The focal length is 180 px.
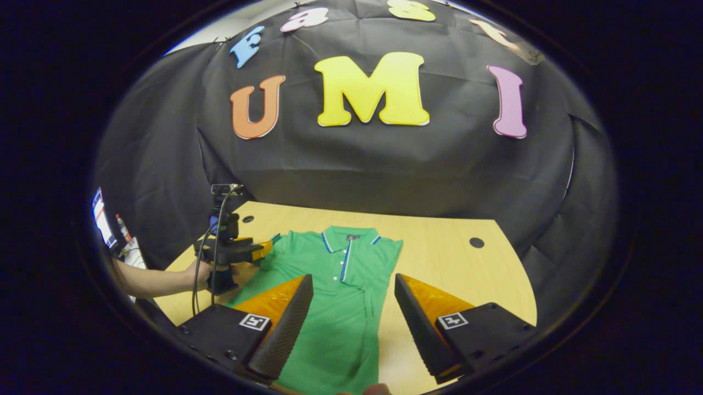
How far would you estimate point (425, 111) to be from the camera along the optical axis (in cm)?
42.4

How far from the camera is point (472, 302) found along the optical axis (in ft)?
0.859

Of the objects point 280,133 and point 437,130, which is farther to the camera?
point 280,133

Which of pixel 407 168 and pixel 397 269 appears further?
pixel 407 168

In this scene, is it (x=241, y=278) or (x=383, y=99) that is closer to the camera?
(x=241, y=278)

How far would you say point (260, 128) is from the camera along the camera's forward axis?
22.41 inches

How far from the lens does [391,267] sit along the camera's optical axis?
15.72 inches

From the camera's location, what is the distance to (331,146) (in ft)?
1.814

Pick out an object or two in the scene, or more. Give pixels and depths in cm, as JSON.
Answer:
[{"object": "table", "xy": [456, 263], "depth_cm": 38.6}, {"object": "shirt", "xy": [334, 308], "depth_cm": 30.3}]

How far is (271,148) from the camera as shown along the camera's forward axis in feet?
1.968

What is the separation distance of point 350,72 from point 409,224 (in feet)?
2.017

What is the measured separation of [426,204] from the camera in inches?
22.80

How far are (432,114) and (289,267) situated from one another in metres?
0.625

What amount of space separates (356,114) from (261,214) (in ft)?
1.868

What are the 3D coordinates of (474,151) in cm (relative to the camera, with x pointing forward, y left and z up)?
(43.3, -38.5, 17.9)

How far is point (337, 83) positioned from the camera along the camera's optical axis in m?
0.446

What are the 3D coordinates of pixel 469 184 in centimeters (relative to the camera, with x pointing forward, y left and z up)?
(49.6, -39.5, 6.9)

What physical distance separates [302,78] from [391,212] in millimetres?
653
